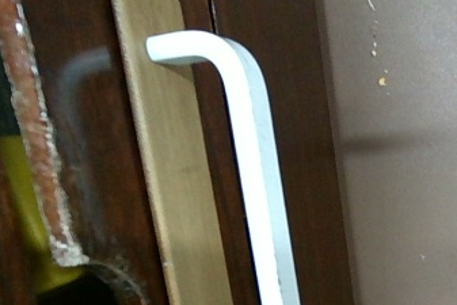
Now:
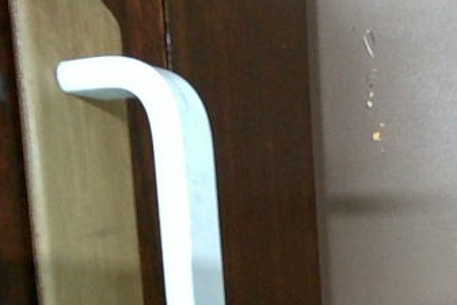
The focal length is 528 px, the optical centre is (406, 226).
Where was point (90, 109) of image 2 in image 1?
[169, 73]
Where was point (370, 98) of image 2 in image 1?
[374, 47]
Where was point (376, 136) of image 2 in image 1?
[382, 81]
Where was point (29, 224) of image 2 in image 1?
[140, 164]
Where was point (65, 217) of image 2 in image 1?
[163, 158]
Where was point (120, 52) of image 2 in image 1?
[182, 24]
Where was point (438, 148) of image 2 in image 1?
[437, 89]
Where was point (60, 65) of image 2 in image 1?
[148, 40]
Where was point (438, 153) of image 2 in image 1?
[437, 94]
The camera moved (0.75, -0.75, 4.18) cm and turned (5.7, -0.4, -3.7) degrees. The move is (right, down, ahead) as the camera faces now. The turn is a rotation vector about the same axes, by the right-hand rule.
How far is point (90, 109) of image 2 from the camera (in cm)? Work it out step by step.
Same point in image 1: (169, 73)
Lens distortion: too large to triangulate
Depth by eye: about 13.2 cm
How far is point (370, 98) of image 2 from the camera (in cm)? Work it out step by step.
Same point in image 1: (374, 47)
Lens distortion: small
Corrected for the turn = (374, 47) rotated by (-5.7, 0.4, 3.7) degrees = (388, 102)
Parallax in x = 388 - 370 = 18 px
Pixels from centre = 388 - 406 = -18 px
Depth = (focal length * move right - pixels from centre * move ahead) / parallax = (528 * 0.75 - (-18) * 4.18) / 18 = (396 - (-75.24)) / 18 = 471.24 / 18 = 26.2 cm
